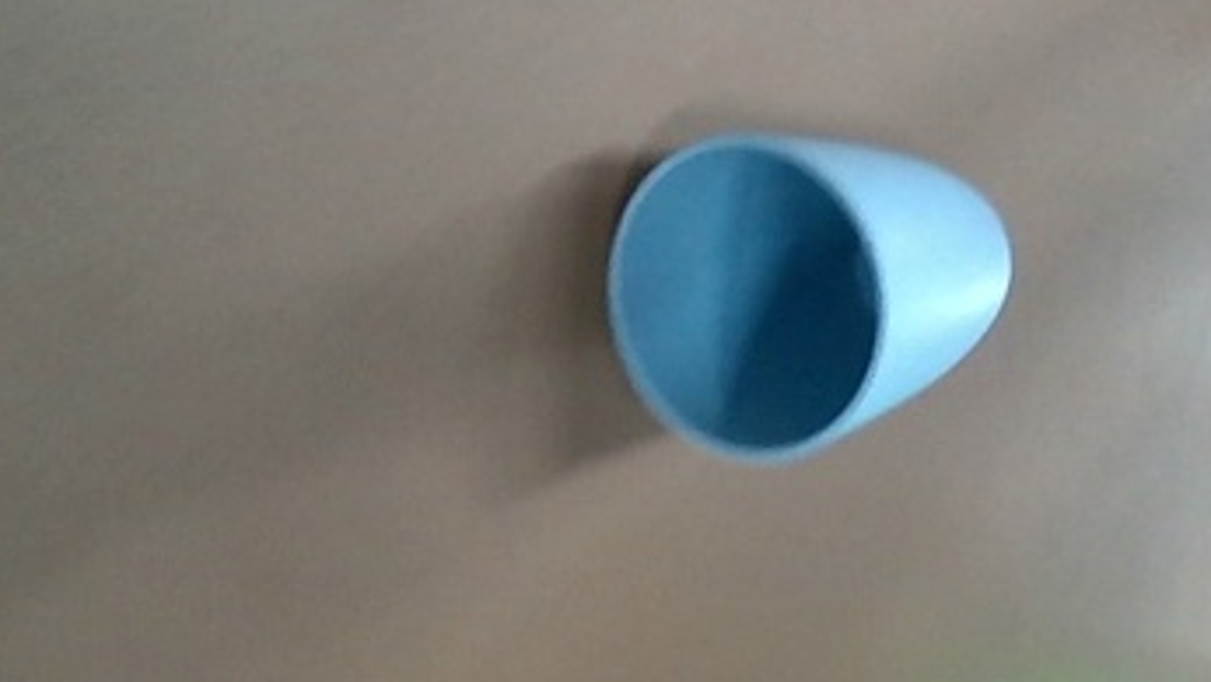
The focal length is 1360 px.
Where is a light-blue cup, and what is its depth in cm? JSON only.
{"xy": [799, 281], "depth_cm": 36.2}
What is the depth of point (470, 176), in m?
0.299
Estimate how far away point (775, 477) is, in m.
0.418
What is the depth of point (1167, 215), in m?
0.616
